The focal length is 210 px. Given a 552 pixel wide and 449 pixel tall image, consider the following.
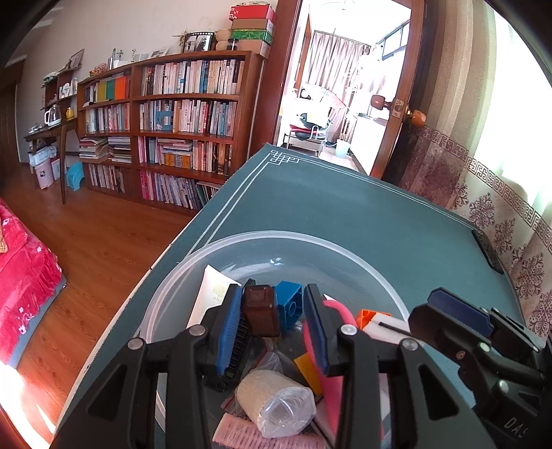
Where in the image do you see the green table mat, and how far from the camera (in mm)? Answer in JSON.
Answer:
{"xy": [345, 214], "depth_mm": 328}

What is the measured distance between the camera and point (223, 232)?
0.26 metres

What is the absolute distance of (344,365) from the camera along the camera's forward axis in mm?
62

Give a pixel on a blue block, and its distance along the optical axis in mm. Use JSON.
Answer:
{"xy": [288, 304], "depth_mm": 151}

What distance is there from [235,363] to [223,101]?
119.4 centimetres

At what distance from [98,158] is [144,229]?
77.7cm

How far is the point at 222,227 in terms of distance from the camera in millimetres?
261

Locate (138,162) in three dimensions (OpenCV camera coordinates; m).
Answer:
(-0.948, -0.522, 1.228)

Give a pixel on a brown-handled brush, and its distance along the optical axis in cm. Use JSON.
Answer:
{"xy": [238, 352], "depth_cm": 13.4}

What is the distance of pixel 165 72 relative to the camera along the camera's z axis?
864mm

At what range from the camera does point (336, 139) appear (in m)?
3.54

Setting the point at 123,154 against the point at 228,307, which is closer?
the point at 228,307

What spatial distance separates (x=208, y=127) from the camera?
1066mm

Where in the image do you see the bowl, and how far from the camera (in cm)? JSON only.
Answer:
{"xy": [221, 249], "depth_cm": 18.6}

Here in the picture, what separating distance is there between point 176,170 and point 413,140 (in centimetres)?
132.6

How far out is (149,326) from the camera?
0.12 meters

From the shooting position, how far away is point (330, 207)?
0.34 m

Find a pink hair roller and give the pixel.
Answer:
(248, 437)

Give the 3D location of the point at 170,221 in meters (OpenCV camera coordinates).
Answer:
(-0.690, -0.098, 1.332)

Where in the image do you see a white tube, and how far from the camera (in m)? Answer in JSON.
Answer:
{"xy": [212, 294], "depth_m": 0.162}

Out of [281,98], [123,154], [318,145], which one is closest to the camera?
[281,98]

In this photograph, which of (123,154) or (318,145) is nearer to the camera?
(123,154)

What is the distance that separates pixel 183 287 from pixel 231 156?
110.6 cm
